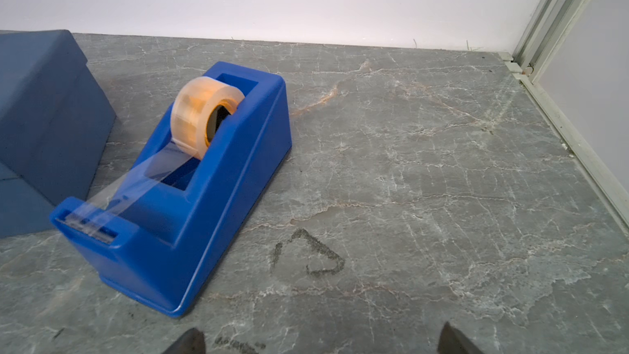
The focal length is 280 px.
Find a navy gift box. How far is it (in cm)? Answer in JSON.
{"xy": [19, 111], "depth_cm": 16.3}
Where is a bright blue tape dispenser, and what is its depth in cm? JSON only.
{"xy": [155, 239], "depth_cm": 12.8}
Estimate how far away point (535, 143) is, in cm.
26.2
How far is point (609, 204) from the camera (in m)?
0.22
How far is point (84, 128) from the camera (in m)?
0.22
